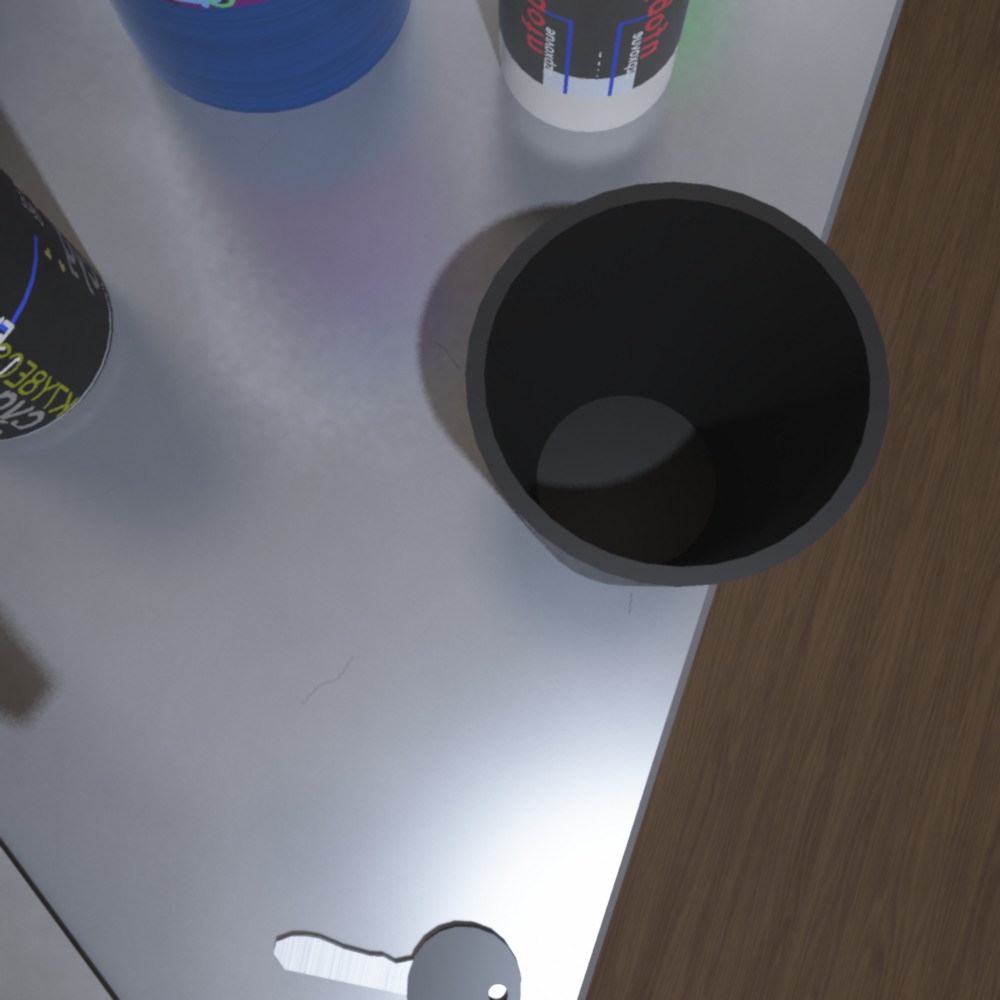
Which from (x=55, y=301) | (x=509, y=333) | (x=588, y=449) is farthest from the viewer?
(x=588, y=449)

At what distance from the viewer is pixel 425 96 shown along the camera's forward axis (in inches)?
10.42

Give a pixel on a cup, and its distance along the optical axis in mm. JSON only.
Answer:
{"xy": [676, 385], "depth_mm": 233}

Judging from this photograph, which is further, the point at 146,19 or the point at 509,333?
the point at 146,19

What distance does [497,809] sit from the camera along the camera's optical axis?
0.229 metres

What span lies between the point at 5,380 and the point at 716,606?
785mm

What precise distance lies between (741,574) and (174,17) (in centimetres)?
17.3

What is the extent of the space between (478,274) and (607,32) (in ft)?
0.200

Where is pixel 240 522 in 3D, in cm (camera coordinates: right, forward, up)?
(-6.0, 24.3, -0.5)

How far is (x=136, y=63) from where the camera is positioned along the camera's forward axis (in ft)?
0.877

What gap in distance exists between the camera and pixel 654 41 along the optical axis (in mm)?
233

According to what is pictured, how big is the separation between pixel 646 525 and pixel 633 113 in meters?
0.103

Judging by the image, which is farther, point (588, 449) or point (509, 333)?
point (588, 449)

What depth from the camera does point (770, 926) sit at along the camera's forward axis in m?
0.881

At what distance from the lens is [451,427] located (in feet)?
0.810

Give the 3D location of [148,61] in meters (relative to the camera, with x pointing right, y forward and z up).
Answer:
(-0.087, 0.261, 0.108)

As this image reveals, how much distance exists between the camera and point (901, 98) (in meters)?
1.035

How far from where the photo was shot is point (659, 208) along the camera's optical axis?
0.175 metres
